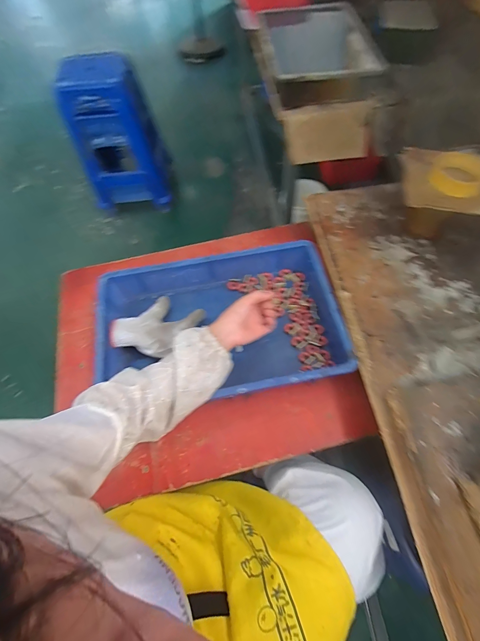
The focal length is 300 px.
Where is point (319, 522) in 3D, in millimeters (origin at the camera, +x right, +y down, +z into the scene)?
(106, 266, 387)

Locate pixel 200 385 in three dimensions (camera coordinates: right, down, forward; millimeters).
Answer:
(-60, 99, 459)

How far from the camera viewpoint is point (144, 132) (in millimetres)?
1483

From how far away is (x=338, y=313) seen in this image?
1.742 ft

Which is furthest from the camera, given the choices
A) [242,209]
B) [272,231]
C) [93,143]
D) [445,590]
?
[242,209]

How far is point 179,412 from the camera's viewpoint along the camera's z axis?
1.499 ft

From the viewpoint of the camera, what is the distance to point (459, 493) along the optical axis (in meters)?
0.369

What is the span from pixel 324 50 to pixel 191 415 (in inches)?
55.49

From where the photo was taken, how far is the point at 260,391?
1.811ft

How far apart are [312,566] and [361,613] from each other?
2.790ft

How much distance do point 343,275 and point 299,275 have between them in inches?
4.77

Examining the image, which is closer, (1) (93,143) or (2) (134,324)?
(2) (134,324)

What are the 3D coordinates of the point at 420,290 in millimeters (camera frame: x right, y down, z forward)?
(338, -55, 547)

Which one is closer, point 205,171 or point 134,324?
point 134,324

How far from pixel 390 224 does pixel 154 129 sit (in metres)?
1.426

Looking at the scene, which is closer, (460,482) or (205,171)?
(460,482)

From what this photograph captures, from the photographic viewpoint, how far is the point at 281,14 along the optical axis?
1.007 m

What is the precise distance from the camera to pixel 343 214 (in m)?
0.650

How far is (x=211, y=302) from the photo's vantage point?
671 mm

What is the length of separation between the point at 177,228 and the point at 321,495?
168.4 cm

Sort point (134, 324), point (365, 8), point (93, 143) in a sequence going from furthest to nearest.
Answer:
point (93, 143) → point (365, 8) → point (134, 324)

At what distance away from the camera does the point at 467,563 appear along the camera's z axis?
34.0cm

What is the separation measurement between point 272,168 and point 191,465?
1864mm
